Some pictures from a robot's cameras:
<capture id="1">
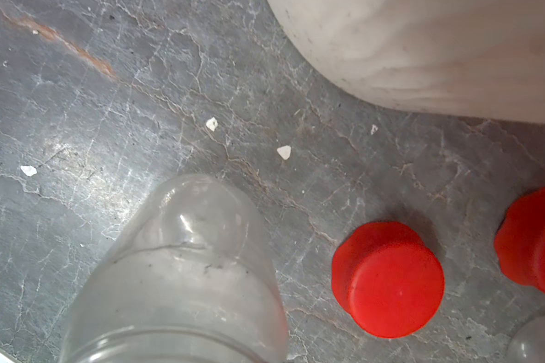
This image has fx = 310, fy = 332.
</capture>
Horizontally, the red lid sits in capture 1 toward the right.
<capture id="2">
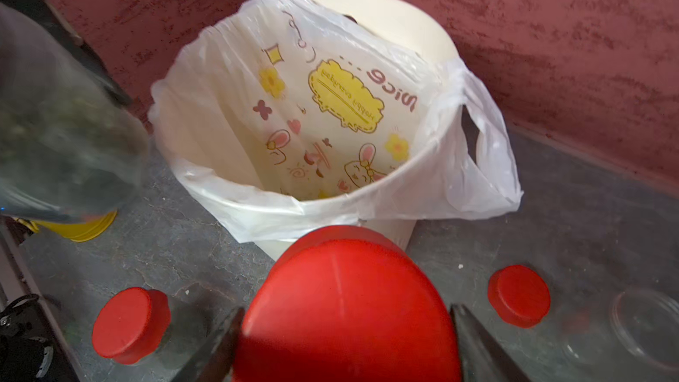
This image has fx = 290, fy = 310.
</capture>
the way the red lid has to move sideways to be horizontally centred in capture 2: right.
